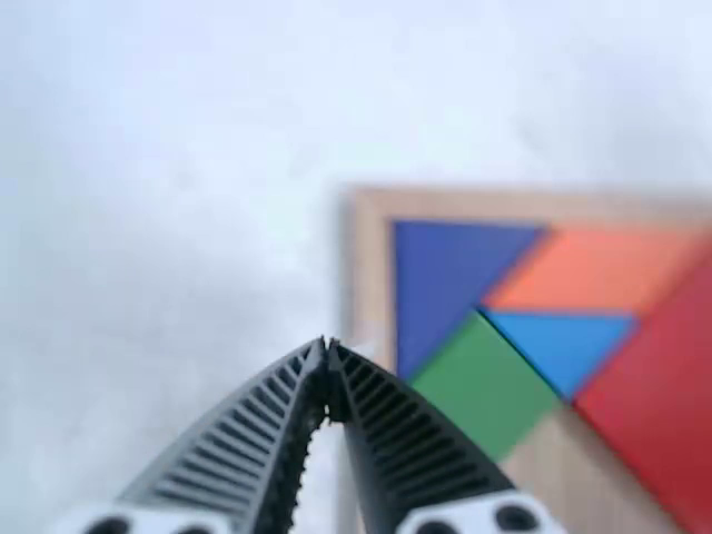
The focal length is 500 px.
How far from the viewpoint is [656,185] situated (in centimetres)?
16.2

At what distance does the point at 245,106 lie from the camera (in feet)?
0.522

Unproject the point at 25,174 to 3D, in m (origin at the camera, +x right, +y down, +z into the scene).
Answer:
(-0.102, -0.029, 0.156)

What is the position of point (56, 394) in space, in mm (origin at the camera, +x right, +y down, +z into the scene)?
(-90, 38, 152)

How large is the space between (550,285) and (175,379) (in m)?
0.117

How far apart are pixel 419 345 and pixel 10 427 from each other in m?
0.125

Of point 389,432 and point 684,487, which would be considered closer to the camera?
point 389,432

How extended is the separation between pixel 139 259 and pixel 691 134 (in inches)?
7.12

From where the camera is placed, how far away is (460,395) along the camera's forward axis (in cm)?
14.9

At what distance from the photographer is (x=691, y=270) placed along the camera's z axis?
0.157 metres

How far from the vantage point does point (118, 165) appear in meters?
0.157

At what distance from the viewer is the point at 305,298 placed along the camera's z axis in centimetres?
15.6

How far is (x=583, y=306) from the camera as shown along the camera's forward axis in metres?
0.153

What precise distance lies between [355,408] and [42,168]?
12.5cm

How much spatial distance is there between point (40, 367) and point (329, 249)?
0.094m

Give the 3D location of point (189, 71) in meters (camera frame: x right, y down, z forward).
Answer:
(-0.052, -0.062, 0.159)

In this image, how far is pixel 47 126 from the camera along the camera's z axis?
0.157 metres

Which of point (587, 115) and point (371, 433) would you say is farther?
point (587, 115)

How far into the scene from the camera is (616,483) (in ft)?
0.517

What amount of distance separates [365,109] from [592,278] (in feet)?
0.287

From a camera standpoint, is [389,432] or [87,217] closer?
[389,432]
